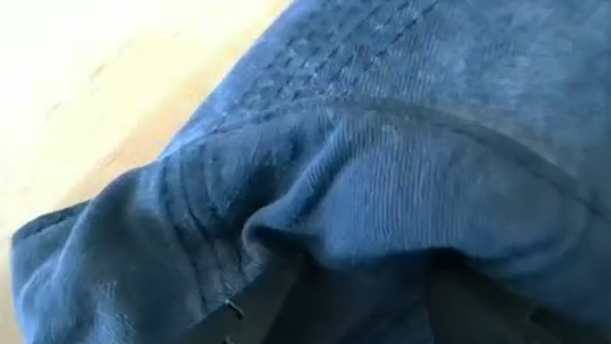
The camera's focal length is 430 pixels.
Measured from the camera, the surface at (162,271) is 10.2 cm away.
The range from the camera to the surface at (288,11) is 11.2 cm.
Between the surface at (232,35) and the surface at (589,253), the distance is 11.6 cm.
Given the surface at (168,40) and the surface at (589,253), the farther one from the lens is the surface at (168,40).
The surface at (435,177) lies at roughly 8.8 cm from the camera.
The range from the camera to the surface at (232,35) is 13.8 cm.
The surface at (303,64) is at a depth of 10.8 cm.
